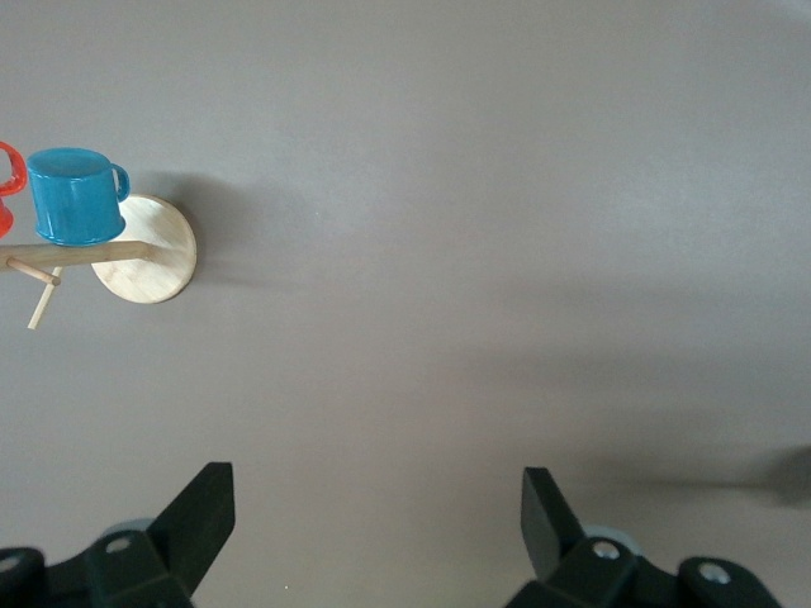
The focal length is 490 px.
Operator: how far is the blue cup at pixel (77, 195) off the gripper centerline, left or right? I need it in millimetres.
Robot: left 285 millimetres
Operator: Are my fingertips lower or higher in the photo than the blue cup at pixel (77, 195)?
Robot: lower
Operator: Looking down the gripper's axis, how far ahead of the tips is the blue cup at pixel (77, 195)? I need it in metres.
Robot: roughly 0.282 metres
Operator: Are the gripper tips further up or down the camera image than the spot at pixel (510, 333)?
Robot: down
